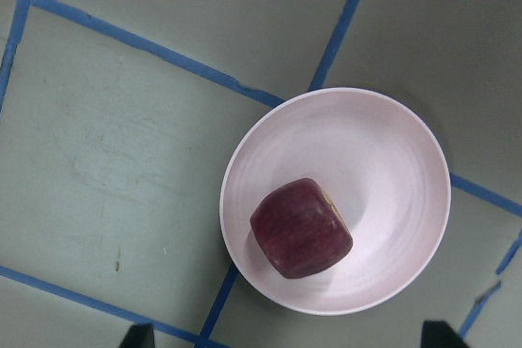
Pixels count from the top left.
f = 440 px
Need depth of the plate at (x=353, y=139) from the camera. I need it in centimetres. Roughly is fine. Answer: Around 38cm
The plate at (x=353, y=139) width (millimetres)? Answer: Around 194mm
